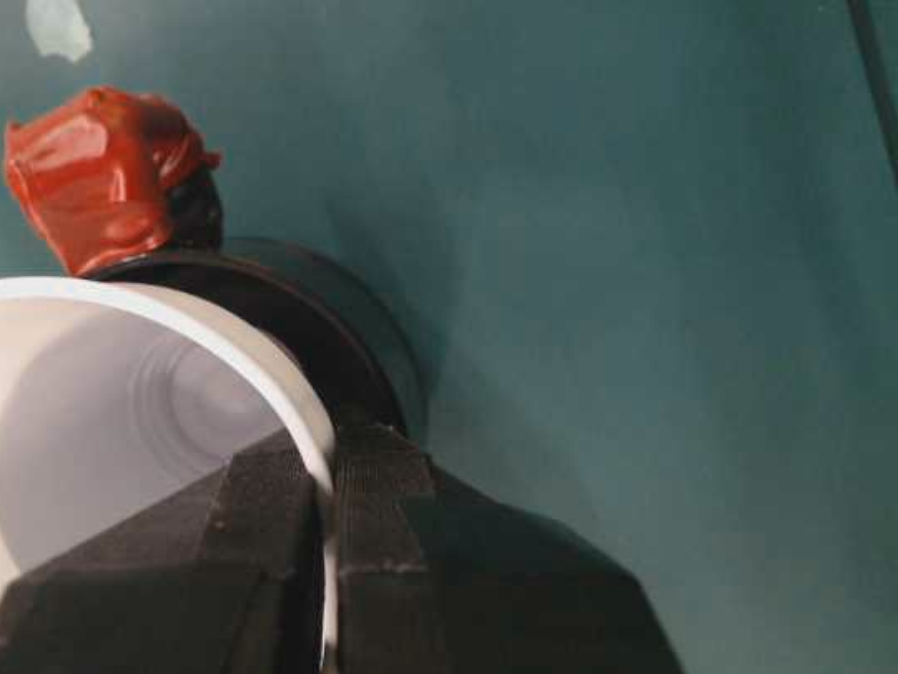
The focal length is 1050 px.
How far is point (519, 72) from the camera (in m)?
0.21
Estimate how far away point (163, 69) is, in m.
0.22
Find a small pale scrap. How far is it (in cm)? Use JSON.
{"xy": [57, 24], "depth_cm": 21.6}
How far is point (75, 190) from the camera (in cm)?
14.9
